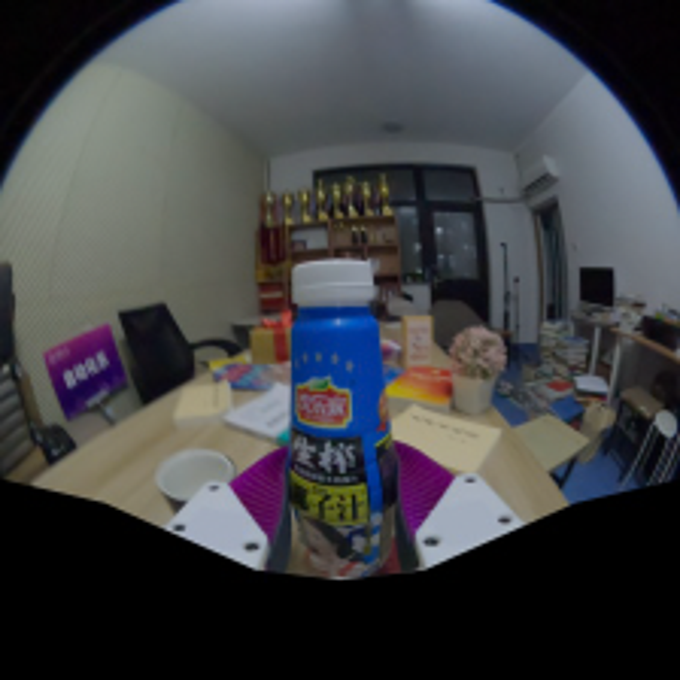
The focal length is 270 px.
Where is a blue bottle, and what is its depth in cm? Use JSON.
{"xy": [341, 450], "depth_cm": 9.4}
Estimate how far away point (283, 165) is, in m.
3.098
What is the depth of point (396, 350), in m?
0.801
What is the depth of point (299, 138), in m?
2.583
